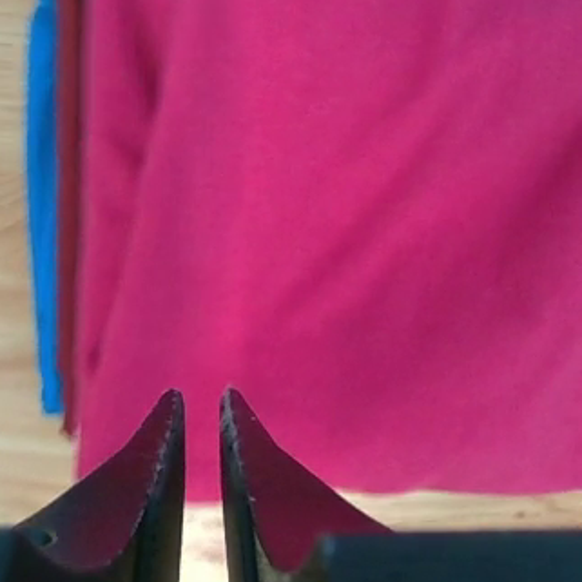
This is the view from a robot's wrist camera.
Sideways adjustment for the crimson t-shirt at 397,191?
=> 0.062m to the right.
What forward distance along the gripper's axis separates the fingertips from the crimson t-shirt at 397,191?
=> 0.095m.
